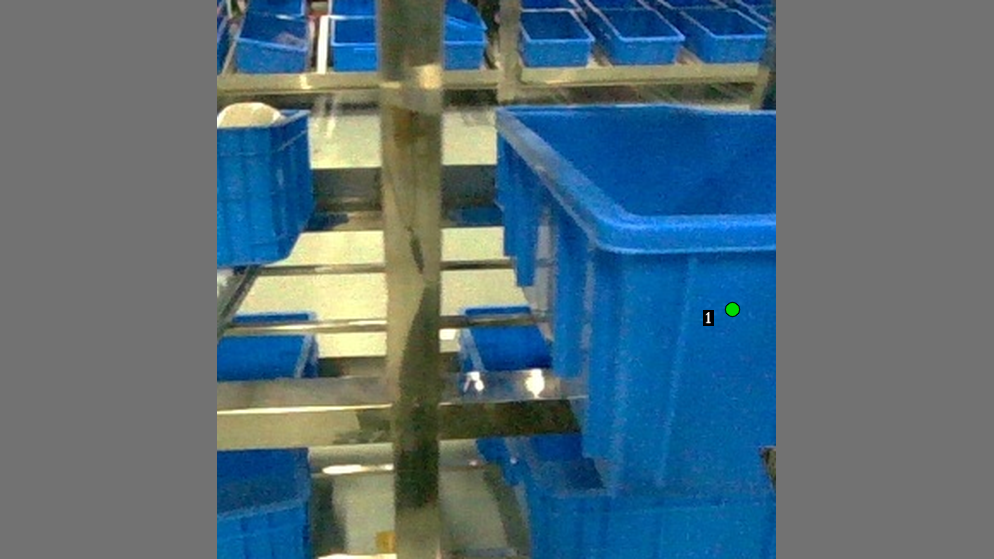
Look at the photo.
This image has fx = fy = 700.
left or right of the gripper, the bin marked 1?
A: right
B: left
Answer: A
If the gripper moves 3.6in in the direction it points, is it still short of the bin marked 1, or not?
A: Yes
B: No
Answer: A
